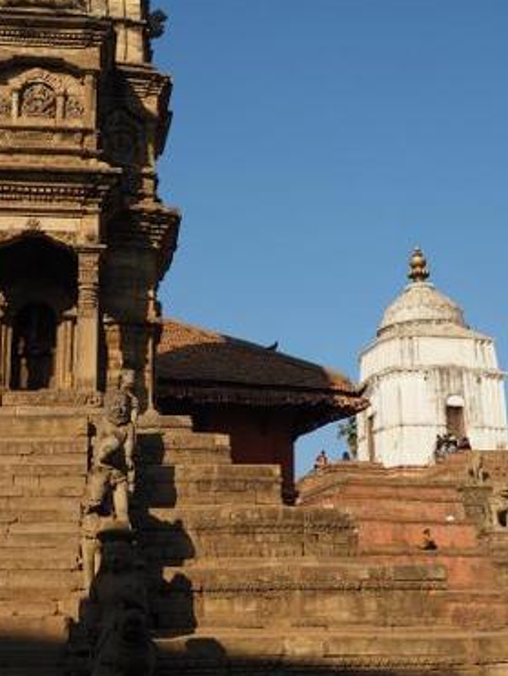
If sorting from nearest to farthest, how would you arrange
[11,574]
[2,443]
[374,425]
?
[11,574] → [2,443] → [374,425]

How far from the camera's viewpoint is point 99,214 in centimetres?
2048

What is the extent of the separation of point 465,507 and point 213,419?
7455mm

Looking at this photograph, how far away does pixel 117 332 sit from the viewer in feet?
74.2

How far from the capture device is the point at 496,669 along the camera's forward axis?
37.1ft

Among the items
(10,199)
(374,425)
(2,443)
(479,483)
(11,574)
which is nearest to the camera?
(11,574)

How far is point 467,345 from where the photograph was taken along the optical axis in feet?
167

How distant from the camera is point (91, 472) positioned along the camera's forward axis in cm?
1360

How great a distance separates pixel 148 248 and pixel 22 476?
9.76m

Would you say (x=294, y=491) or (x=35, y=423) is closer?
(x=35, y=423)

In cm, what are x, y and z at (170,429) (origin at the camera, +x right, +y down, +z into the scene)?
(-135, 147, 1673)

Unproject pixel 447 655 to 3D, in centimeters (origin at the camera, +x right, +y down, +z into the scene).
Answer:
(208, 342, 1122)

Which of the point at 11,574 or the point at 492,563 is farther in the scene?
the point at 492,563

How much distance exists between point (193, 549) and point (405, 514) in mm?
11709

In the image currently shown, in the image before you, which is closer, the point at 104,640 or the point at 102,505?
the point at 104,640

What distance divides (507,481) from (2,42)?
54.3 ft

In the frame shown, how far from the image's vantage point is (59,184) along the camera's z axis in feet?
66.7

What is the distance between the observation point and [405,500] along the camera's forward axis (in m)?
24.9

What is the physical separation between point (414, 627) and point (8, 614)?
482 centimetres

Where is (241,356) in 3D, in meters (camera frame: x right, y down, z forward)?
(-0.37, 0.53, 30.21)

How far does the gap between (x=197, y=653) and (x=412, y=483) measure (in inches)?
613

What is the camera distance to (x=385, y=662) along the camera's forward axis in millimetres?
11007

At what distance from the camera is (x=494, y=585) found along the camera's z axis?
20333mm
